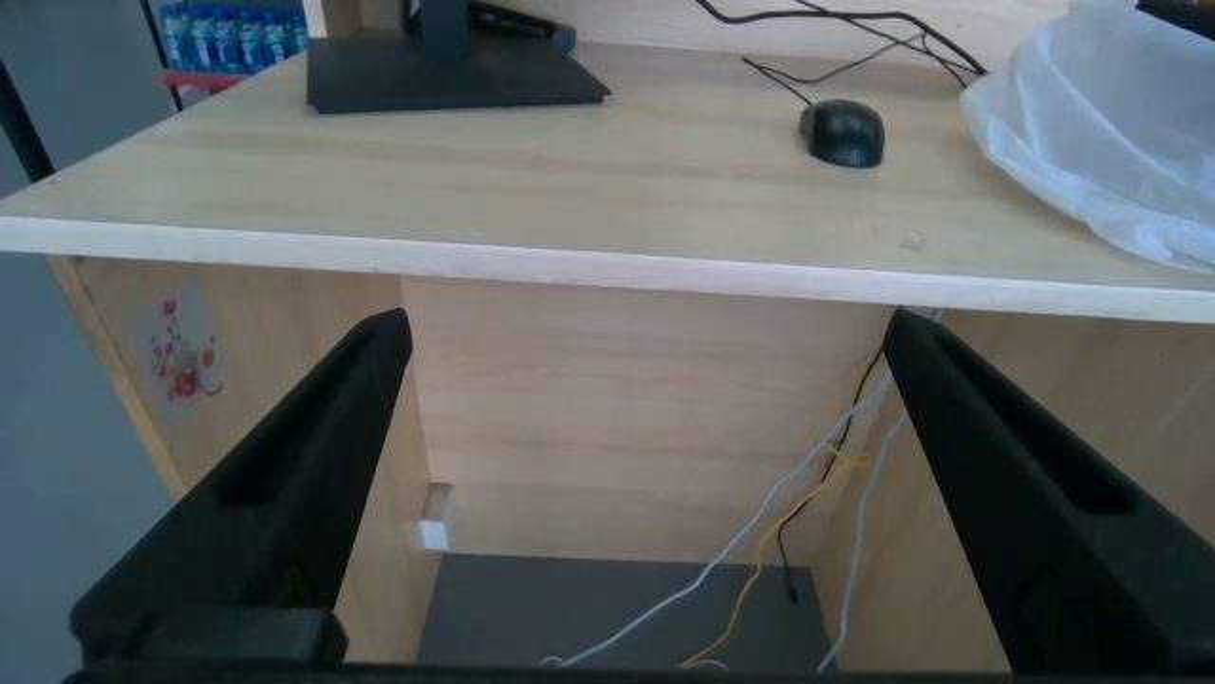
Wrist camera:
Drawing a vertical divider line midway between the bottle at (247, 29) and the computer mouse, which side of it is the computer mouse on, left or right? right
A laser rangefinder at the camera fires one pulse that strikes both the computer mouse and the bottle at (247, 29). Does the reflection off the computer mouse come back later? no
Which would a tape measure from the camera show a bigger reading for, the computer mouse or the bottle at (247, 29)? the bottle
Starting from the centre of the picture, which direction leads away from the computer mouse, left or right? left
